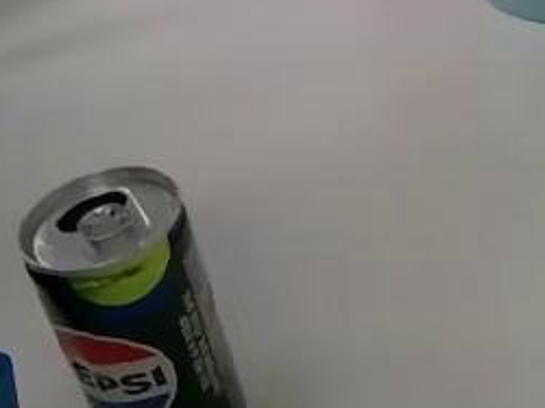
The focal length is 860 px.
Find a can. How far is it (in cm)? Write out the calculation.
Position in the image: (140, 328)
Opposite edges: (65, 352), (213, 303)
Size in the image = √((213 - 65)² + (352 - 303)²) = 156 px
Physical size ≈ 5.0 cm
Depth = focal length × physical size / size in the image = 860 × 5.0 / 156 = 27.6 cm
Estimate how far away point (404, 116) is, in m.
0.48
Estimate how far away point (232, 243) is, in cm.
41.1
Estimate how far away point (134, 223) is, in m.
0.27
